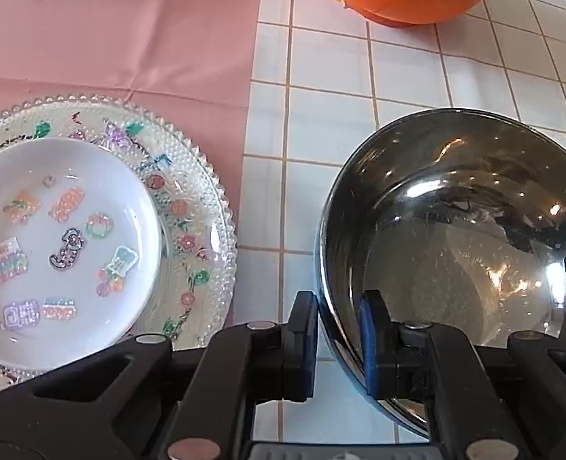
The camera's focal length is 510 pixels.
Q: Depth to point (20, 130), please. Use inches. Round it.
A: Roughly 8 in.
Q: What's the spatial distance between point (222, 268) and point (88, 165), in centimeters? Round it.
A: Around 7 cm, point to point.
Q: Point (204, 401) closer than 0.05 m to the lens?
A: no
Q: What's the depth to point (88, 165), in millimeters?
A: I'd say 207 mm.
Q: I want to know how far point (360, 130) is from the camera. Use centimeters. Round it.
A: About 26 cm from the camera.
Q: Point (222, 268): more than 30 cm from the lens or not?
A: no
